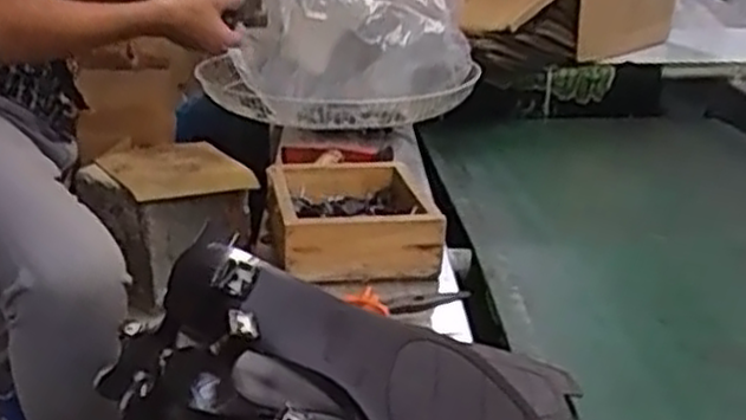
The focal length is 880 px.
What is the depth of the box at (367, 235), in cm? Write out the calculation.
Opposite edges: (269, 223), (445, 223)
Physical size ~ 17.9 cm
Size in the image = 445 - 269 = 176 px
Distance = focal length * physical size / size in the image = 880 * 17.9 / 176 = 89.5 cm
